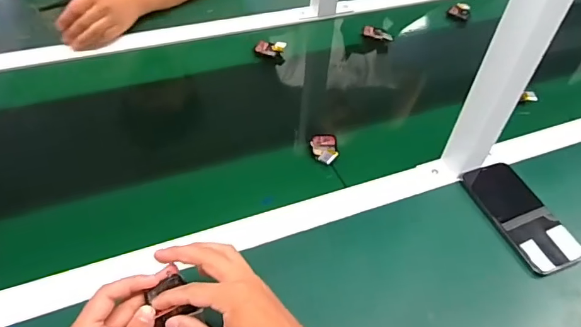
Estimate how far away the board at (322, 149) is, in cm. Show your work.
Opposite edges: (325, 134), (325, 164)
Physical size ≈ 4.2 cm
Size in pixels = 164 - 134 = 30 px
Focal length ≈ 450 px
Depth = focal length * physical size / size in pixels = 450 * 4.2 / 30 = 63.0 cm
